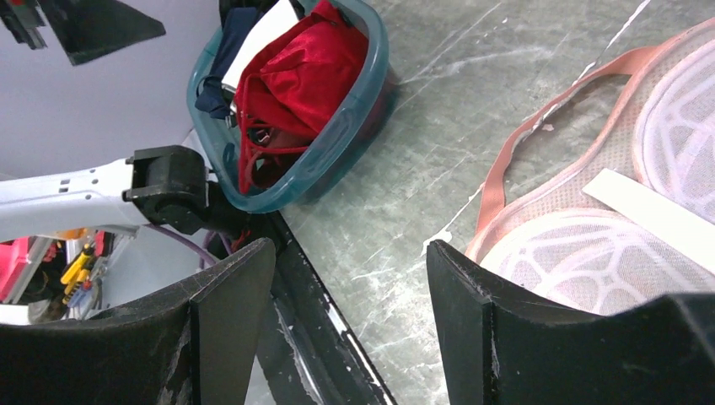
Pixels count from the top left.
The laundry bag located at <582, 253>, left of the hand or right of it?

right

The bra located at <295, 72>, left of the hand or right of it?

left

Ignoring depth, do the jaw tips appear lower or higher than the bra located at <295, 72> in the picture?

lower

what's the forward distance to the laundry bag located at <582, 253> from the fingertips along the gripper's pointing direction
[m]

0.052

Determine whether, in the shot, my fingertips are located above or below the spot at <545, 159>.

below

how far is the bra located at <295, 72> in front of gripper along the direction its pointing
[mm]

258

